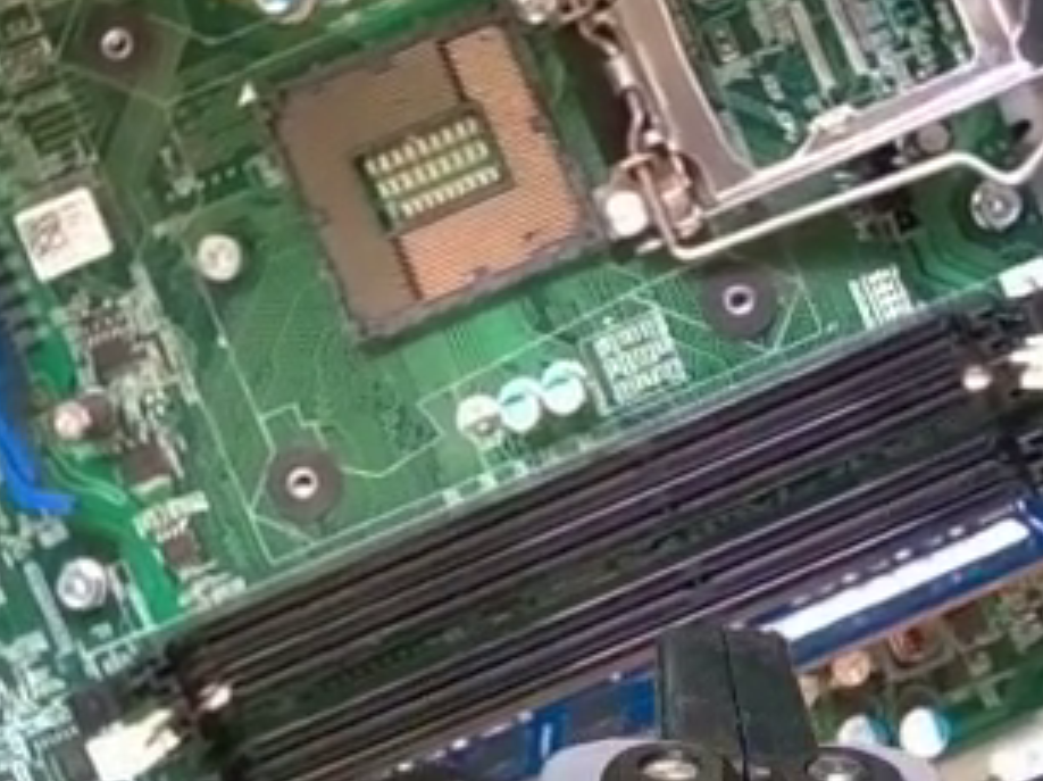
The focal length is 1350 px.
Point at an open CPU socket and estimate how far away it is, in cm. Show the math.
Position in the image: (431, 179)
Opposite edges: (382, 57), (483, 296)
Span in the image = √((483 − 382)² + (296 − 57)²) = 259 px
True span ≈ 4.0 cm
Distance = focal length × true span / span in the image = 1350 × 4.0 / 259 = 20.8 cm
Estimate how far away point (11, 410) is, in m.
0.204
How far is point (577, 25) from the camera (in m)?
0.211
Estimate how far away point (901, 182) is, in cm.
19.6
